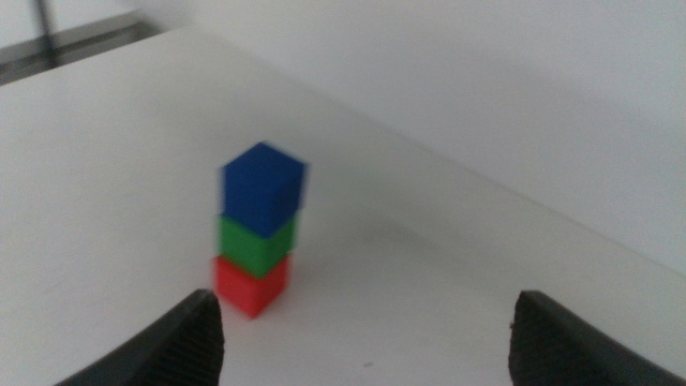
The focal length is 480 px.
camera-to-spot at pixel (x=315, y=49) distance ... 755 millimetres
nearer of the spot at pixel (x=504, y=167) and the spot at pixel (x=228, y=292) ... The spot at pixel (x=228, y=292)
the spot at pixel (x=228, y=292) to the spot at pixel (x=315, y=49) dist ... 447 millimetres
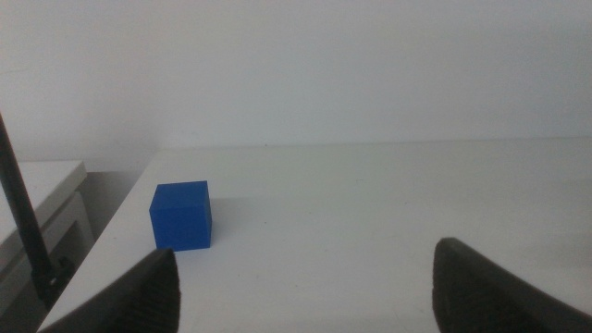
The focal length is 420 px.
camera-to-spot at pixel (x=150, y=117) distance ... 638 millimetres
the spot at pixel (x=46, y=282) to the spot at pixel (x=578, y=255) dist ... 538 millimetres
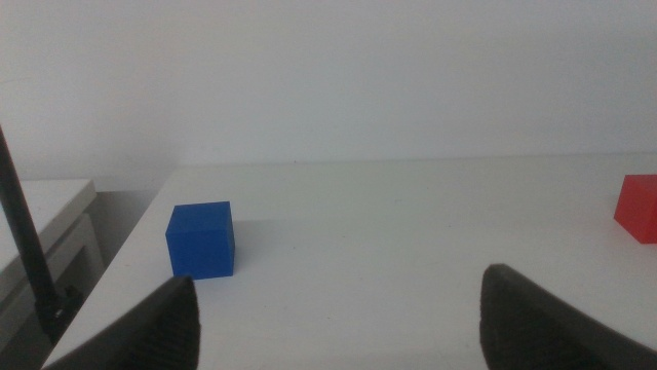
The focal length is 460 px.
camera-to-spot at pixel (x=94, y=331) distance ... 372 millimetres
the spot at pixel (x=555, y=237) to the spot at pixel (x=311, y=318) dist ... 261 millimetres
